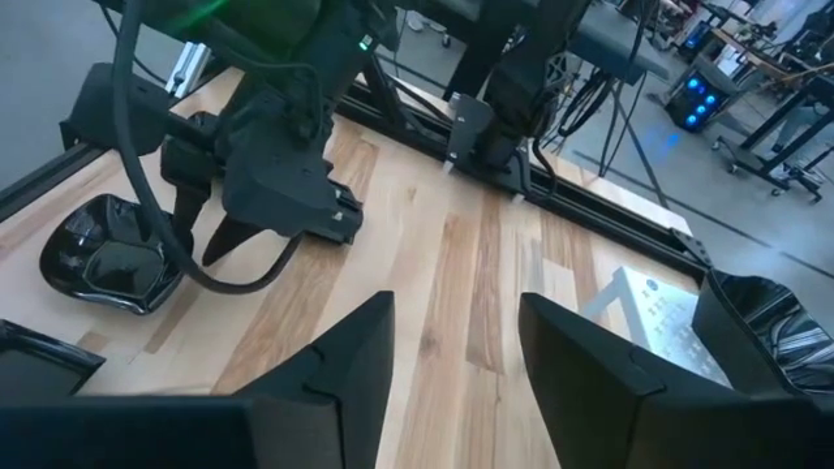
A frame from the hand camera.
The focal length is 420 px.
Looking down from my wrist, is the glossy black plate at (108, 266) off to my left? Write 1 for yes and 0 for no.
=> 1
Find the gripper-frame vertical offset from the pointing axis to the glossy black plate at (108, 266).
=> Down: 0.067 meters
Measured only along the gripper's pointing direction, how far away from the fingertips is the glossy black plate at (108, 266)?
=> Roughly 0.170 meters
